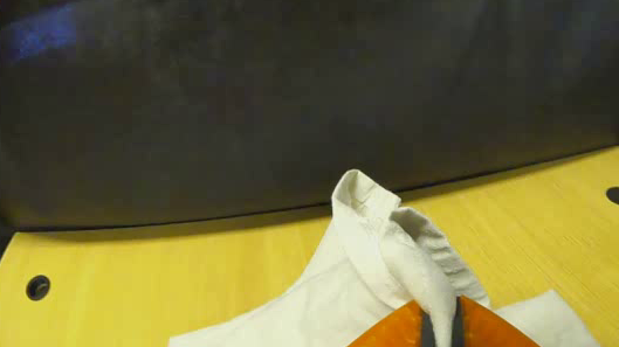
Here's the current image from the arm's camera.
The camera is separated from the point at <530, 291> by 308 mm.
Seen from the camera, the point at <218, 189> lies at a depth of 444 mm.
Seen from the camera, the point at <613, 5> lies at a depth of 336 mm.
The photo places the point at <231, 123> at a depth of 393 mm.
